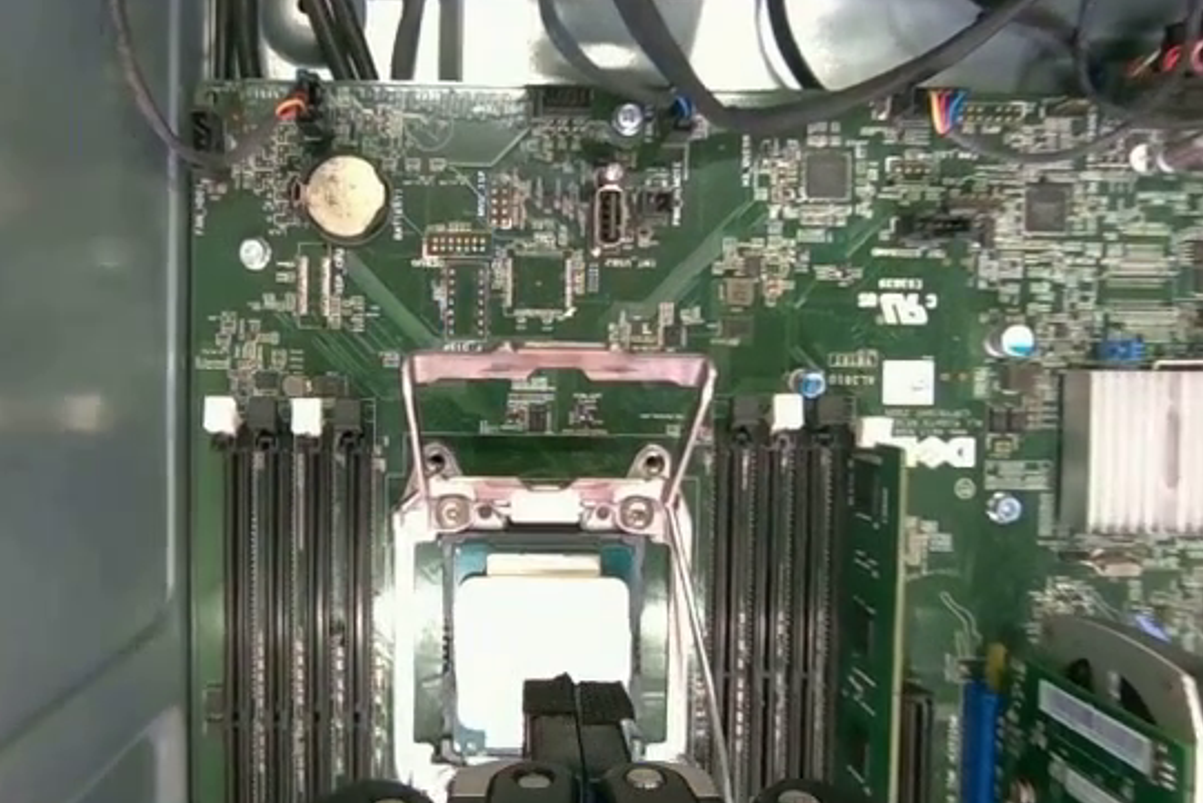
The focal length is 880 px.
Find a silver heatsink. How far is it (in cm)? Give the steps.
Position in the image: (1152, 434)
Opposite edges: (1149, 370), (1149, 532)
Size in pixels = 532 − 370 = 162 px
Real size ≈ 4.2 cm
Distance = focal length × real size ÷ size in pixels = 880 × 4.2 ÷ 162 = 22.8 cm
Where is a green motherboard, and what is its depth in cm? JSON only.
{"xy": [890, 285], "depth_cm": 23.1}
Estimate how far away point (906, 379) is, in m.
0.23
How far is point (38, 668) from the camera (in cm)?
16.1
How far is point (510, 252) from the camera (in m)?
0.23
